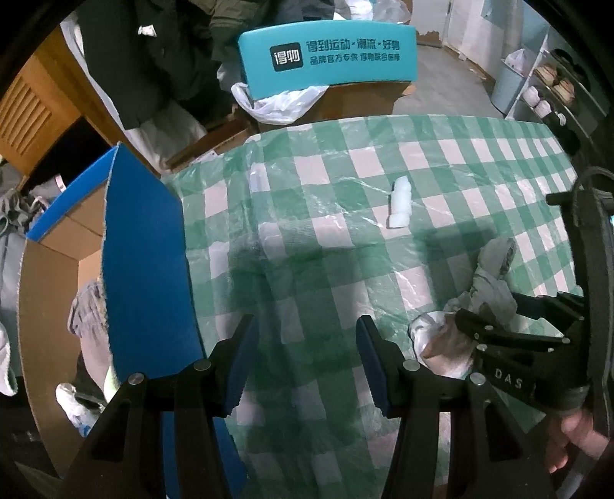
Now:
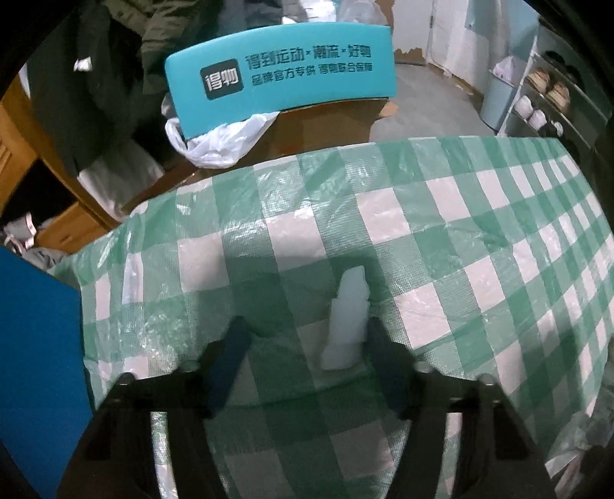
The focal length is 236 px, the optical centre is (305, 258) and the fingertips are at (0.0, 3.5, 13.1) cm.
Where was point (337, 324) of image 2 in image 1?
[395, 203]
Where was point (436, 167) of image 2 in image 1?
[444, 132]
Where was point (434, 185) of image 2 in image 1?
[443, 143]
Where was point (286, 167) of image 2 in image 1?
[358, 123]
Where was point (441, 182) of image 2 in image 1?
[447, 142]
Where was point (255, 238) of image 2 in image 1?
[343, 159]
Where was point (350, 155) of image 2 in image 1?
[394, 120]
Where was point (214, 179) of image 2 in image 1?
[313, 125]
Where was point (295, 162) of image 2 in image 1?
[363, 121]
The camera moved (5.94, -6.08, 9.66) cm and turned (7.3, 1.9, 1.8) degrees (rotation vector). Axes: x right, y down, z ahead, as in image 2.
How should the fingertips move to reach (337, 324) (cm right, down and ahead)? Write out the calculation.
Match in image 1: (395, 203)
Lens distortion: too large to triangulate
Estimated depth ≈ 11.6 cm
Right of the camera ≈ 1.6 cm
Down from the camera ≈ 3.4 cm
From the fingertips = (right, down, depth) - fingertips = (1.6, 3.4, 11.6) - (0.0, 3.5, 13.1) = (1.6, -0.1, -1.5) cm
Between the fingers? yes
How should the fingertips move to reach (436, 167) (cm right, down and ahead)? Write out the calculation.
Match in image 1: (444, 132)
Lens distortion: too large to triangulate
Estimated depth ≈ 15.4 cm
Right of the camera ≈ 10.2 cm
Down from the camera ≈ -7.1 cm
From the fingertips = (right, down, depth) - fingertips = (10.2, -7.1, 15.4) - (0.0, 3.5, 13.1) = (10.2, -10.6, 2.3) cm
Between the fingers? no
